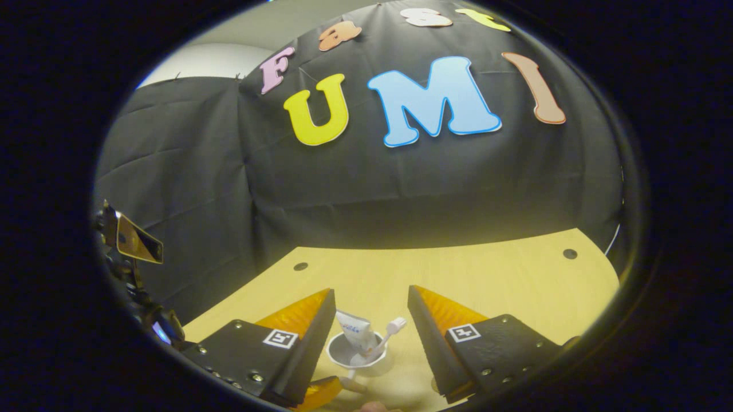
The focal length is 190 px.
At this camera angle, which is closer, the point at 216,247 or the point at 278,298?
the point at 278,298

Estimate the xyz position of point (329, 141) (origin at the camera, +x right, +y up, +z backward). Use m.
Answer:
(-0.130, 0.271, -0.593)

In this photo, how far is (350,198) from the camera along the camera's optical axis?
63.3 cm

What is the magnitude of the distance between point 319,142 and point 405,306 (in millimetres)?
623

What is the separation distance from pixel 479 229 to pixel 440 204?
15.1cm

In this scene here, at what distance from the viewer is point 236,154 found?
2.178ft

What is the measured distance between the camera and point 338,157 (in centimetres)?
60.1

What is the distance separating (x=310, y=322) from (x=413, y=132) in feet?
1.745

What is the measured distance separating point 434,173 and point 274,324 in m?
0.513

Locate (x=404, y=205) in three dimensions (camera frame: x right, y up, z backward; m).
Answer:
(0.115, 0.017, -0.564)

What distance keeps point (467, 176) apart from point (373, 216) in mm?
336

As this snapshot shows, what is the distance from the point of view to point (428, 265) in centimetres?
46.0

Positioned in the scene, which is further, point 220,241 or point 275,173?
point 275,173

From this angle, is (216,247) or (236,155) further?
(236,155)

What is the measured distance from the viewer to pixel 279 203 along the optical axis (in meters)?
0.756

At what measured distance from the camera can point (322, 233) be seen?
0.720 metres

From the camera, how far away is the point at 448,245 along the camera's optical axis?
0.539 meters

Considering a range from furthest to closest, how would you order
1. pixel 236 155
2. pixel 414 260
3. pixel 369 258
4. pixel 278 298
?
pixel 236 155 → pixel 369 258 → pixel 414 260 → pixel 278 298

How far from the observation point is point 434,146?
457 millimetres

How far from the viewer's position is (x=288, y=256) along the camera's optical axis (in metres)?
0.666

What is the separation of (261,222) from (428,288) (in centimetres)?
77.2

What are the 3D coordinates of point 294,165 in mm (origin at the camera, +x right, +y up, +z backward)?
(-290, 203, -673)

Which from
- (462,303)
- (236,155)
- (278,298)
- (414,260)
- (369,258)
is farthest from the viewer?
(236,155)
